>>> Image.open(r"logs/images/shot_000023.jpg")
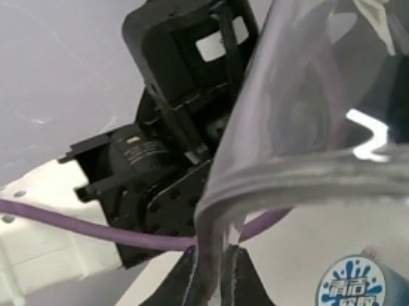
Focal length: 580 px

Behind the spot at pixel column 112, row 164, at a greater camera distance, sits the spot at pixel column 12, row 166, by 27.4 centimeters.
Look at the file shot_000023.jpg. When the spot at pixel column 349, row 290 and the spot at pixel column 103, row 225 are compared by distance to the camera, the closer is the spot at pixel column 103, row 225.
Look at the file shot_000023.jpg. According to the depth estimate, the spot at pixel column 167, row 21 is 30.5 centimeters from the camera.
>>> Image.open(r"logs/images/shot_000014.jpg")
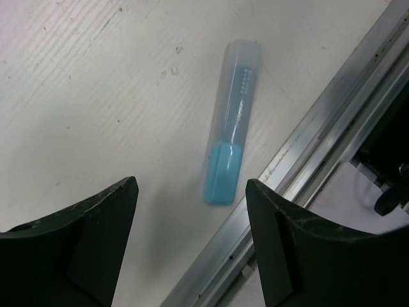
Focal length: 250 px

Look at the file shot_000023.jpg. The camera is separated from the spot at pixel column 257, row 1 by 66.0 centimeters.
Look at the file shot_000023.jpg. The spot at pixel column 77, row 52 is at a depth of 61.0 centimeters.
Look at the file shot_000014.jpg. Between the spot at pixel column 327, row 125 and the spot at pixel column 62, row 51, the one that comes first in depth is the spot at pixel column 62, row 51.
